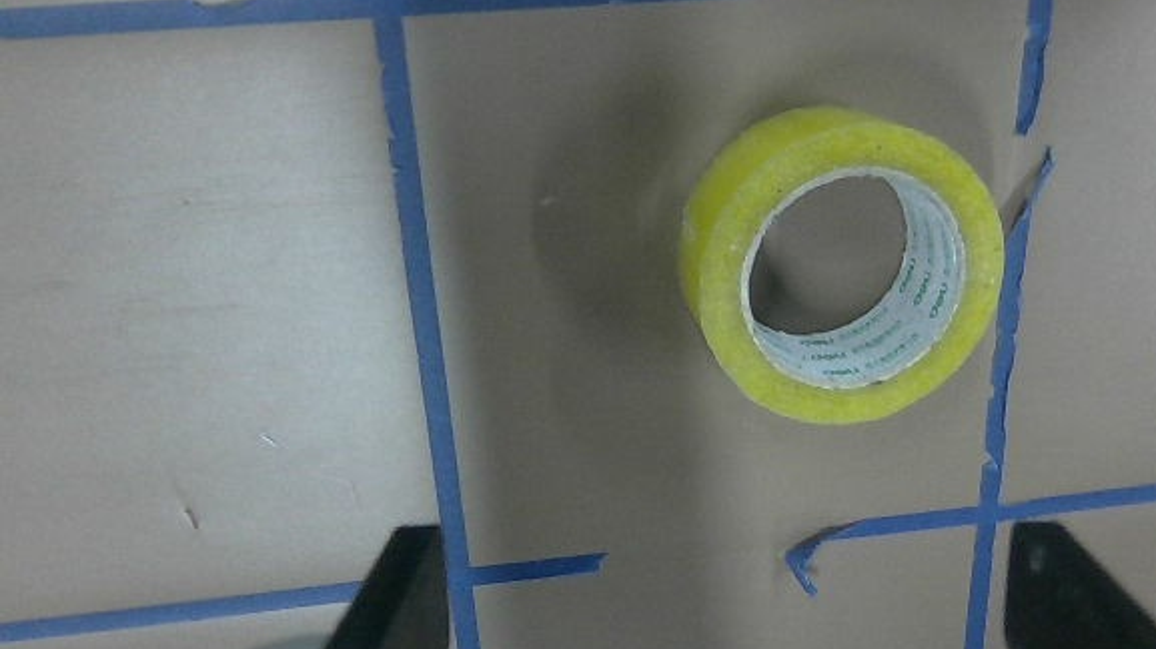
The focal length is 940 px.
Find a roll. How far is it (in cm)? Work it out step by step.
Pixel: (856, 371)
Edge pixels: (683, 222), (992, 316)
Span in pixels = √((992 − 683)² + (316 − 222)²) = 323 px
Real span ≈ 11.7 cm
Depth = focal length × real span / span in pixels = 940 × 11.7 / 323 = 34.0 cm
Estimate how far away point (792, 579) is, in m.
0.428
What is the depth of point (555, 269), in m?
0.359
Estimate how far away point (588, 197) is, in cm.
35.1
